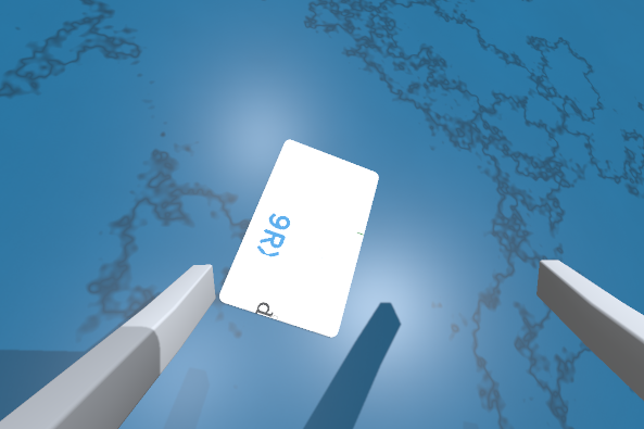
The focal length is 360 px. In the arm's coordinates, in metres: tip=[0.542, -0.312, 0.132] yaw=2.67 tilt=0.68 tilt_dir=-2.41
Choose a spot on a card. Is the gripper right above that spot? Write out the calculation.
Card: at (303, 240)
Going straight down, the gripper lands at: (334, 299)
Gap right in the picture ≈ -0.015 m
Gap up in the picture ≈ 0.026 m
Picture right, in the arm's axes = (cos(yaw), sin(yaw)) = (cos(2.67), sin(2.67)) = (-0.891, 0.454)
Picture up, in the arm's axes = (-sin(yaw), cos(yaw)) = (-0.454, -0.891)
Move = gap right · picture right + gap up · picture up = -0.015 · (-0.891, 0.454) + 0.026 · (-0.454, -0.891) = (0.002, -0.030) m
Target = tip + move = (0.542, -0.312) + (0.002, -0.030) = (0.544, -0.342) m
Distance to move = √(0.002² + (-0.030)²) = 0.030 m
Lined up (within 0.02 m)? 0.030 ≥ 0.02, so no
